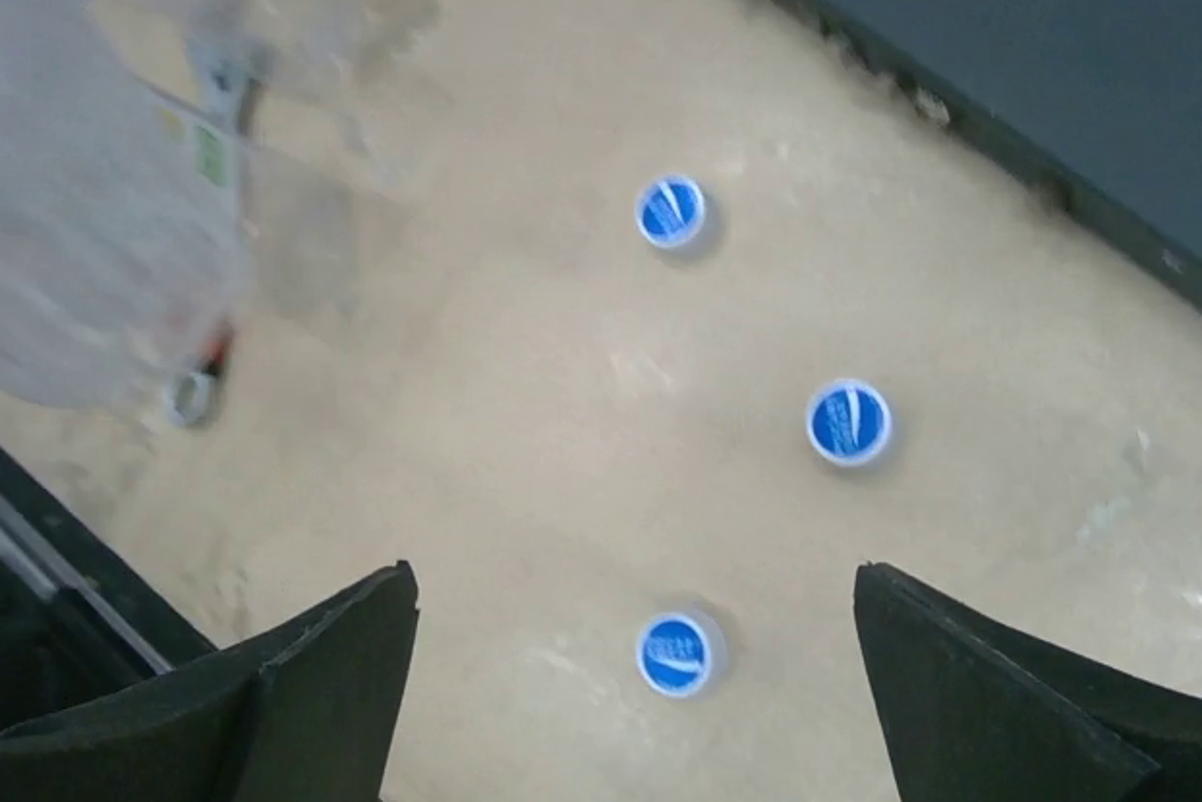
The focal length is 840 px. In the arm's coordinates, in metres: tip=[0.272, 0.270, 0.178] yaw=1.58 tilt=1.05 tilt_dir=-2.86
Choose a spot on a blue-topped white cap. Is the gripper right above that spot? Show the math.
Blue-topped white cap: pixel (847, 416)
Where the gripper would land: (840, 596)
Error right in the image ≈ 0.010 m
Error up in the image ≈ 0.060 m
Image right, in the arm's axes = (cos(yaw), sin(yaw)) = (cos(1.58), sin(1.58)) = (-0.009, 1.000)
Image up, in the arm's axes = (-sin(yaw), cos(yaw)) = (-1.000, -0.009)
Move = error right × image right + error up × image up = 0.010 × (-0.009, 1.000) + 0.060 × (-1.000, -0.009) = (-0.060, 0.009) m
New position = tip + move = (0.272, 0.270) + (-0.060, 0.009) = (0.212, 0.279) m
Distance to move = √((-0.060)² + 0.009²) = 0.061 m
Lined up (within 0.02 m)? 0.061 ≥ 0.02, so no
